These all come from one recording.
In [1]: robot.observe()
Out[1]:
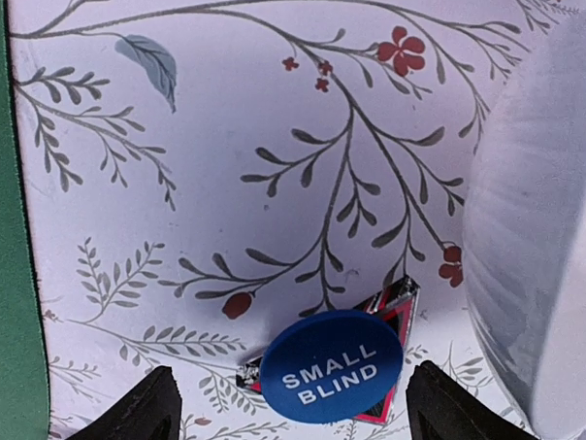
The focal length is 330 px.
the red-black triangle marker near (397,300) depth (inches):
3.9
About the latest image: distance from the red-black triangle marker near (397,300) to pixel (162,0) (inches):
4.5
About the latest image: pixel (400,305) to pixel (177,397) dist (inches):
3.0
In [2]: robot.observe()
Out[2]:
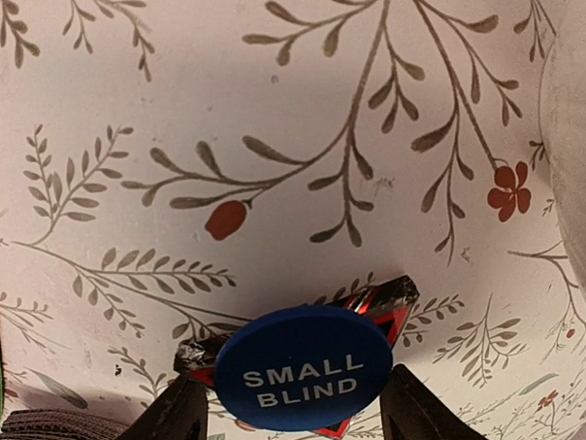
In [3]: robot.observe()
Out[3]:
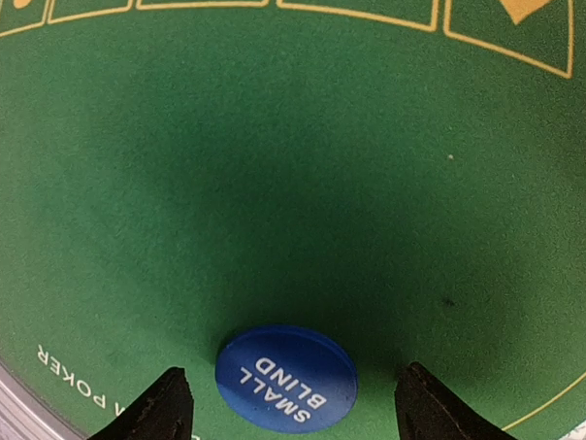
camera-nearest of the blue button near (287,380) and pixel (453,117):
pixel (453,117)
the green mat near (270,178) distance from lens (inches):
3.5
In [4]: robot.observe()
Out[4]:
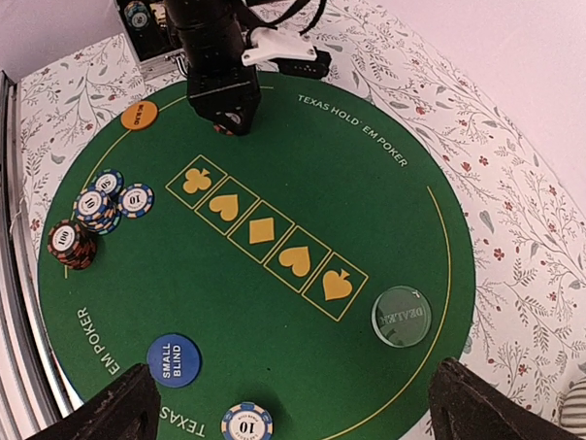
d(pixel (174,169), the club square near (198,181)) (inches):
1.3
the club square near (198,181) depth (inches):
13.5
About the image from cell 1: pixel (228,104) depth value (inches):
3.4
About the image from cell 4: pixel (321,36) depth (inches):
19.4
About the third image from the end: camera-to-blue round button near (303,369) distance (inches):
3.1
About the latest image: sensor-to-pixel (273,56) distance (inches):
11.3
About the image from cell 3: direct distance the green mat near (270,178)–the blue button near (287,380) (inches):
2.5
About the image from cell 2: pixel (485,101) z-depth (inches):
2.8
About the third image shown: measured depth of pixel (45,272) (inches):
4.4
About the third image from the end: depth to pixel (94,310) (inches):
3.2
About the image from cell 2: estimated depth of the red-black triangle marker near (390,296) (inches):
3.3
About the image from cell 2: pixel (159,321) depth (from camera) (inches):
3.3
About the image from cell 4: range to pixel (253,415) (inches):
8.9
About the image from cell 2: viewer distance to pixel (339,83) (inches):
2.6
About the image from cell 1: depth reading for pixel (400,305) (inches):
3.9
